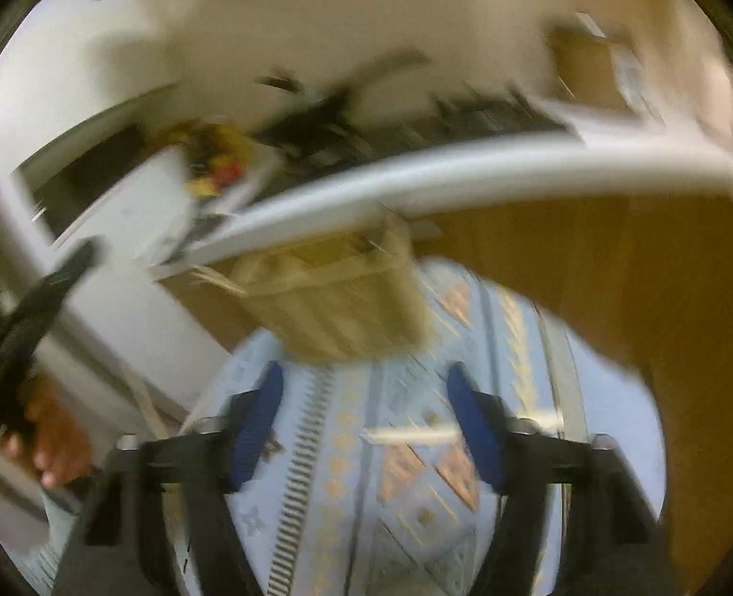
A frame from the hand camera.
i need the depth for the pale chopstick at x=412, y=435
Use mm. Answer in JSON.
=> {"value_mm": 264}
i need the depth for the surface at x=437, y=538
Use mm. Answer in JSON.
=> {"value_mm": 185}
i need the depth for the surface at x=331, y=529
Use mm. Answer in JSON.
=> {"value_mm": 219}
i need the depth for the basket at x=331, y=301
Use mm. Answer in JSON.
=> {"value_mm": 270}
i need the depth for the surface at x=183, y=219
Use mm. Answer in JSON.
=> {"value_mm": 816}
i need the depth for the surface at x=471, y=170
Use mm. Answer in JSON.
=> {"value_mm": 370}
